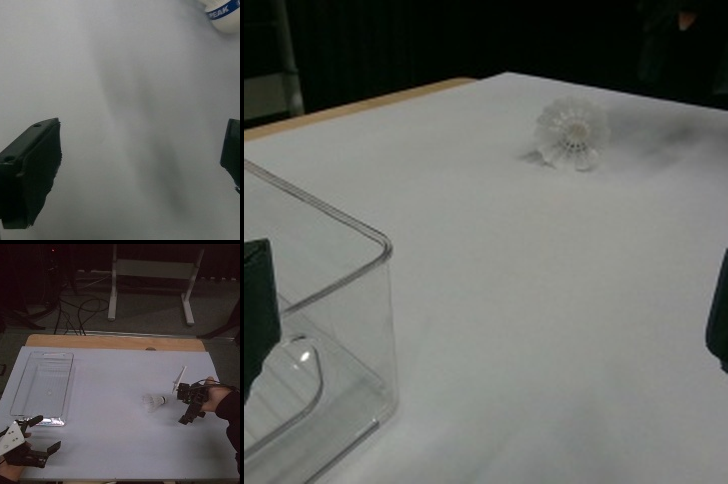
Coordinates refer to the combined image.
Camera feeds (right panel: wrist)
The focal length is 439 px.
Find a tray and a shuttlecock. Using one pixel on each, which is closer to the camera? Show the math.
Tray: at (327, 216), depth: about 15.6 cm
Shuttlecock: at (571, 132), depth: about 39.2 cm
Comparison: 15.6 < 39.2
Answer: tray
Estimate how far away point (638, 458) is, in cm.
16.4
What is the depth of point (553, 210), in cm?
32.5
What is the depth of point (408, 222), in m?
0.306
